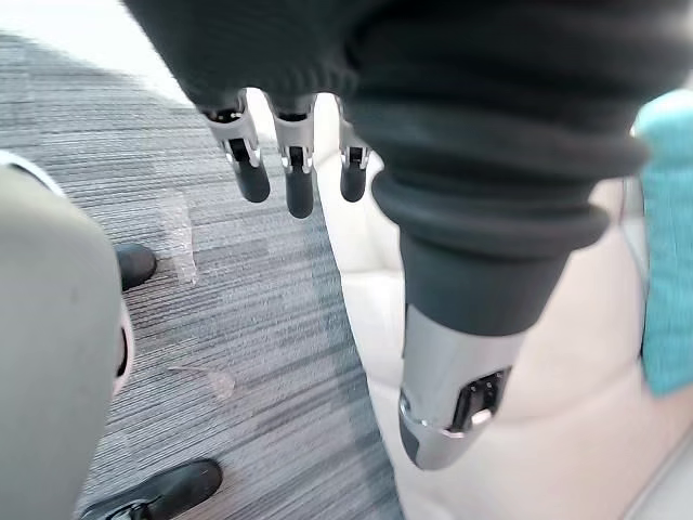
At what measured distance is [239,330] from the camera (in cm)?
56.8

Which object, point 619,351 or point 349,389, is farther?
point 349,389

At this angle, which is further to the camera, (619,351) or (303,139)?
(619,351)

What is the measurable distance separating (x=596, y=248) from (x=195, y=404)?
0.600 meters

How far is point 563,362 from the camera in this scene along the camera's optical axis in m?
0.337

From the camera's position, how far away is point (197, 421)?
21.03 inches

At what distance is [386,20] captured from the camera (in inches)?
1.92

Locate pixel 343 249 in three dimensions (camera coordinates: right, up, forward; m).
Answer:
(-0.019, 0.035, 0.565)

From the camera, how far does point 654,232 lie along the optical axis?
15.53 inches

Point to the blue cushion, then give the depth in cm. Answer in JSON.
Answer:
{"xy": [667, 249], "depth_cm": 39.3}

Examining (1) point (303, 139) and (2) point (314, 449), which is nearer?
(1) point (303, 139)

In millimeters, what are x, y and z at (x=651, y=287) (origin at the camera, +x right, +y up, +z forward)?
(362, -22, 399)

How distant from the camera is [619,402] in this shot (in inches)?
14.45

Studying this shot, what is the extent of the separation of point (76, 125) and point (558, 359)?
2.344 ft

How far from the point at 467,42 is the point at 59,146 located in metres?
0.646

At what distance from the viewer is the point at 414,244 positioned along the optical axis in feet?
0.219

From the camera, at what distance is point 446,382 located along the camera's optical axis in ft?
0.247

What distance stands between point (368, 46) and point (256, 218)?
0.566 metres
